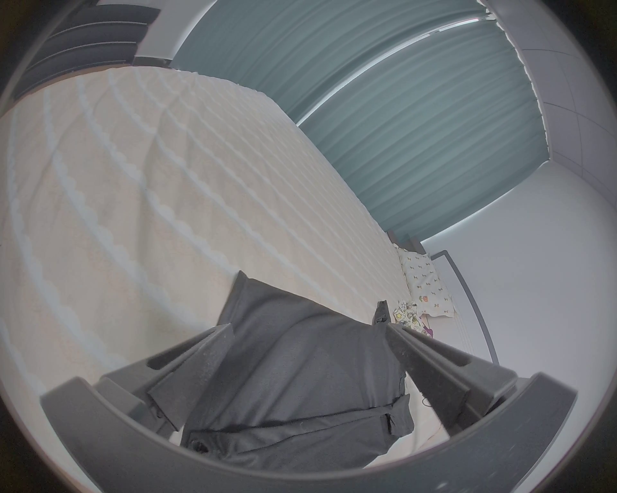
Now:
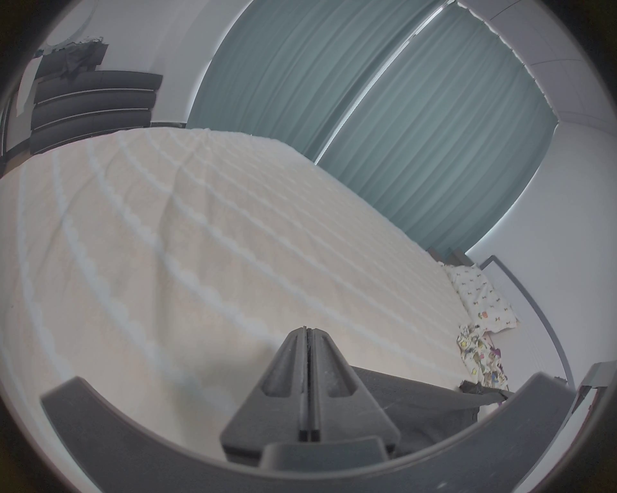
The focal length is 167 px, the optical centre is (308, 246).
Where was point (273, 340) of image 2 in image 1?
[231, 270]
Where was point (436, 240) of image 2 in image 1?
[397, 224]
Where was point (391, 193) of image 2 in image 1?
[365, 171]
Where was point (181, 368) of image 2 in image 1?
[156, 285]
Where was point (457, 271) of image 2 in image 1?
[408, 255]
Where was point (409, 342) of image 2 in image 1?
[348, 299]
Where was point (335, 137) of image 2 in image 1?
[323, 103]
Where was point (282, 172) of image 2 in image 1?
[261, 128]
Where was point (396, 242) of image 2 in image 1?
[357, 216]
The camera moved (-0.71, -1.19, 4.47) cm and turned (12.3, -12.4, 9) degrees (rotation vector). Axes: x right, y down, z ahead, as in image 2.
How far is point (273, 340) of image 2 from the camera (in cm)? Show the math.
In image 1: (231, 270)
Lens distortion: too large to triangulate
Depth by eye ~ 15.9 cm
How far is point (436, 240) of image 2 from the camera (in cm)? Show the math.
In image 1: (397, 224)
Lens distortion: too large to triangulate
Depth by eye ~ 144.8 cm
